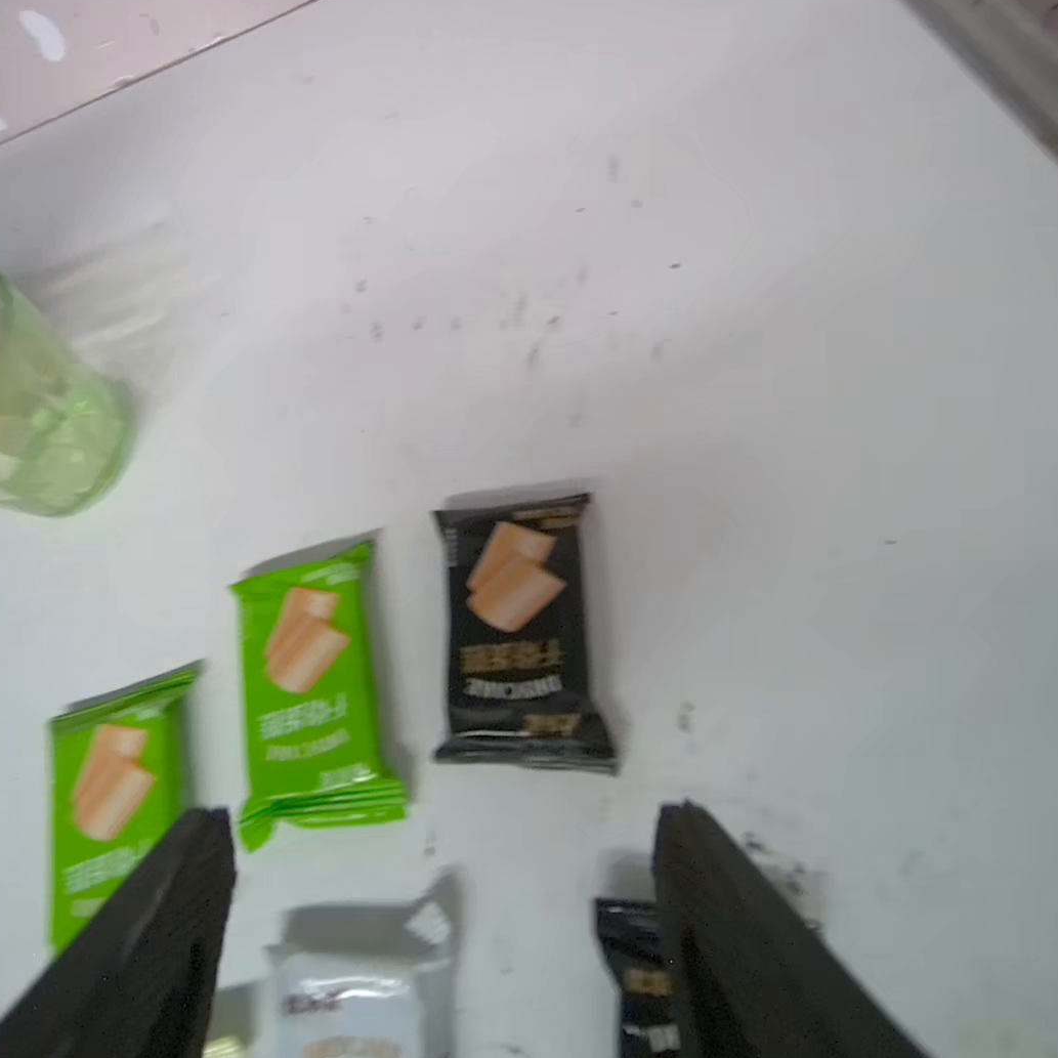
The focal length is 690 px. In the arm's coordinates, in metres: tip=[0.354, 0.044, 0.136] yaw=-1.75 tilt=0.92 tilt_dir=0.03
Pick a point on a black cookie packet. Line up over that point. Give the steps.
Black cookie packet: pixel (519, 656)
Spot straight below the gripper: (542, 816)
Gap right in the picture ≈ -0.003 m
Gap up in the picture ≈ 0.040 m
Picture right, in the arm's axes = (cos(yaw), sin(yaw)) = (cos(-1.75), sin(-1.75)) = (-0.178, -0.984)
Picture up, in the arm's axes = (-sin(yaw), cos(yaw)) = (0.984, -0.178)
Move = gap right · picture right + gap up · picture up = -0.003 · (-0.178, -0.984) + 0.040 · (0.984, -0.178) = (0.040, -0.004) m
New position = tip + move = (0.354, 0.044) + (0.040, -0.004) = (0.394, 0.040) m
Distance to move = √(0.040² + (-0.004)²) = 0.040 m
Lined up to begin with (within 0.02 m)? 0.040 ≥ 0.02, so no
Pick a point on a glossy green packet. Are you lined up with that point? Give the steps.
Glossy green packet: pixel (322, 779)
Spot straight below the gripper: (542, 816)
Gap right in the picture ≈ -0.063 m
Gap up in the picture ≈ 0.008 m
Picture right, in the arm's axes = (cos(yaw), sin(yaw)) = (cos(-1.75), sin(-1.75)) = (-0.178, -0.984)
Picture up, in the arm's axes = (-sin(yaw), cos(yaw)) = (0.984, -0.178)
Move = gap right · picture right + gap up · picture up = -0.063 · (-0.178, -0.984) + 0.008 · (0.984, -0.178) = (0.019, 0.061) m
New position = tip + move = (0.354, 0.044) + (0.019, 0.061) = (0.373, 0.105) m
Distance to move = √(0.019² + 0.061²) = 0.064 m
Lined up (within 0.02 m)? 0.064 ≥ 0.02, so no
